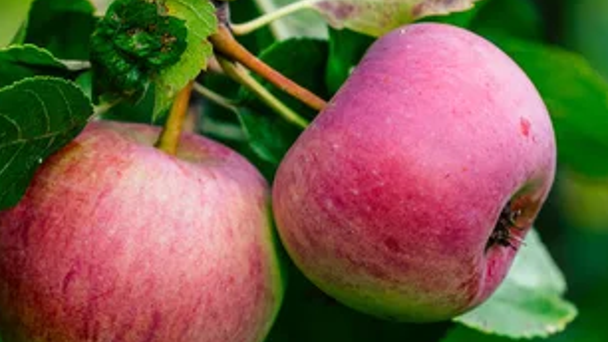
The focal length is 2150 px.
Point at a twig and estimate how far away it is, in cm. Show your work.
Pixel: (263, 68)
Edge pixels: (213, 36), (322, 108)
Span in the image = sqrt((322 - 213)^2 + (108 - 36)^2) = 131 px
Physical span ≈ 3.0 cm
Depth = focal length * physical span / span in the image = 2150 * 3.0 / 131 = 49.2 cm
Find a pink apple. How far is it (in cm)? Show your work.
Pixel: (418, 175)
Edge pixels: (342, 299), (497, 48)
Span in the image = sqrt((497 - 342)^2 + (299 - 48)^2) = 295 px
Physical span ≈ 6.5 cm
Depth = focal length * physical span / span in the image = 2150 * 6.5 / 295 = 47.4 cm
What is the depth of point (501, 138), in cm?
47.2
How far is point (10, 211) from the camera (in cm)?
49.3
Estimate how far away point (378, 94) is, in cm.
47.9
